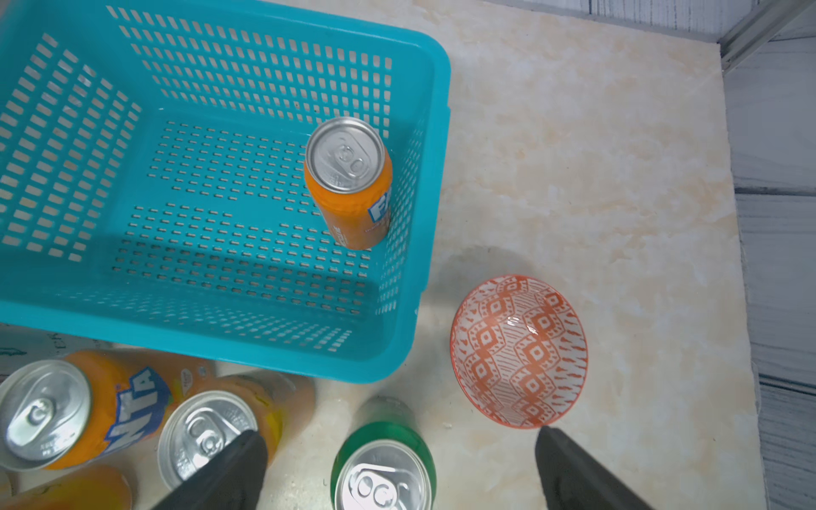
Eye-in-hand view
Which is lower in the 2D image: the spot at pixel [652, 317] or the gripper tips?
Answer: In the 2D image, the gripper tips appear lower than the spot at pixel [652, 317].
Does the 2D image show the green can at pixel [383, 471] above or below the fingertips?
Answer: The green can at pixel [383, 471] appears below the fingertips in the 2D image.
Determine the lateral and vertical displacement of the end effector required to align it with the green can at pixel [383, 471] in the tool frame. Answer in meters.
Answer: 0.012 metres left and 0.081 metres down to line up with the green can at pixel [383, 471].
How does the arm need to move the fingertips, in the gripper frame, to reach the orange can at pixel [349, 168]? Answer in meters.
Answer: It's 0.038 metres left, 0.059 metres up and 0.140 metres forward.
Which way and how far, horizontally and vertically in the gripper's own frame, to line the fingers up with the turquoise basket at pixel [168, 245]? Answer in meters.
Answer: The sideways and vertical offset from the gripper's axis to the turquoise basket at pixel [168, 245] is 0.242 metres left and 0.020 metres down.
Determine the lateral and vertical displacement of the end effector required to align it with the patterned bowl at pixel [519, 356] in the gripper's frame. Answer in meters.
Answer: Aligning the claw with the patterned bowl at pixel [519, 356] in the gripper's frame takes 0.112 metres right and 0.105 metres down.
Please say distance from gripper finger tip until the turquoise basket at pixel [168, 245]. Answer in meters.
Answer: Looks like 0.319 metres.
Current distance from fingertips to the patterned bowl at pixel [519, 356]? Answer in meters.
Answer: That's about 0.216 metres.
